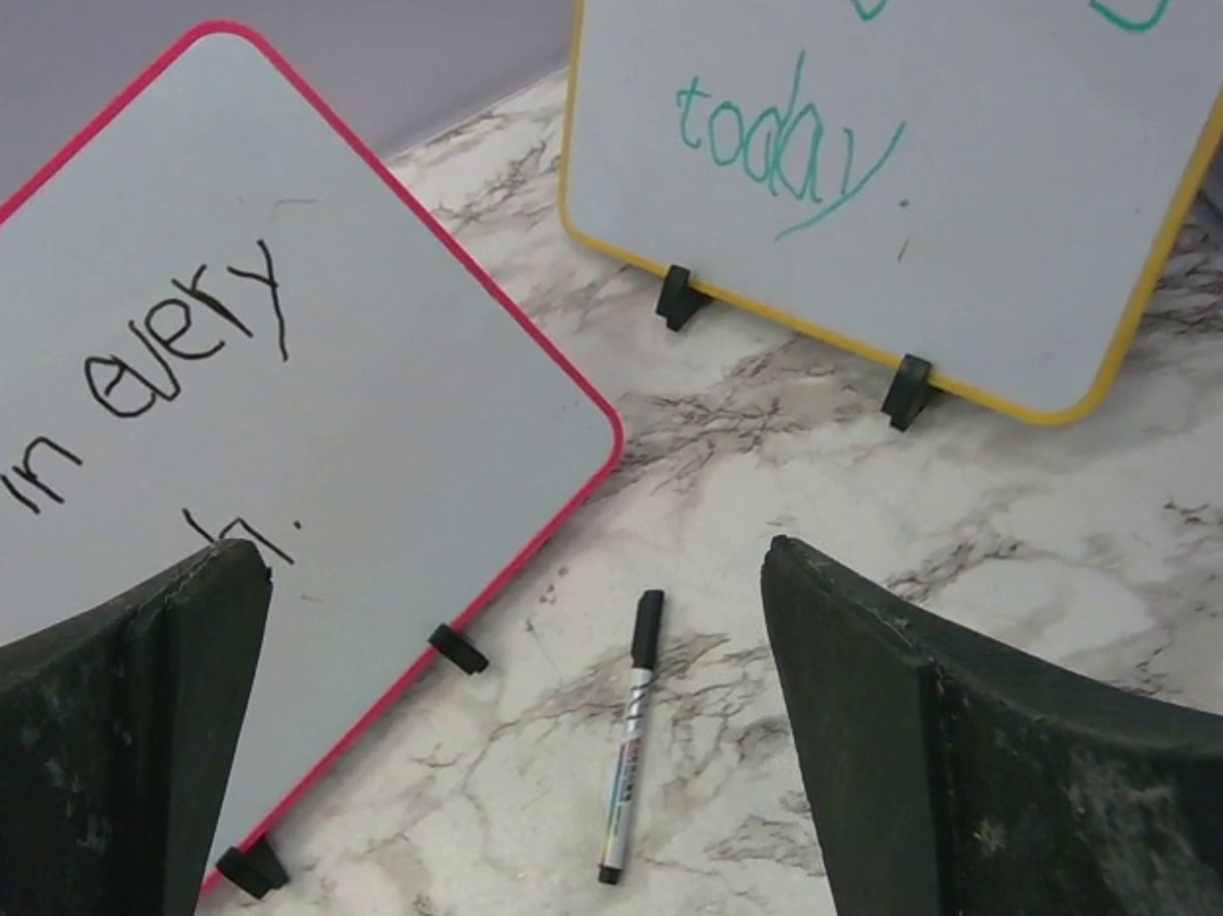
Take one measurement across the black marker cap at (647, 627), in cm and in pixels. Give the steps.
Actual size ≈ 3.9 cm
Edge pixels: (642, 666), (652, 590)
Size in the image = √((652 − 642)² + (666 − 590)²) = 77 px
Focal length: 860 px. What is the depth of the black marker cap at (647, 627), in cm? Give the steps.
Depth = focal length × actual size ÷ size in the image = 860 × 3.9 ÷ 77 = 43.6 cm
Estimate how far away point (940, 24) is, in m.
0.366
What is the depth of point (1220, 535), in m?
0.361
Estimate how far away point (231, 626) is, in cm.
13.2
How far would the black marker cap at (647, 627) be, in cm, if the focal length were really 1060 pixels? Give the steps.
Depth = focal length × actual size ÷ size in the image = 1060 × 3.9 ÷ 77 = 53.7 cm
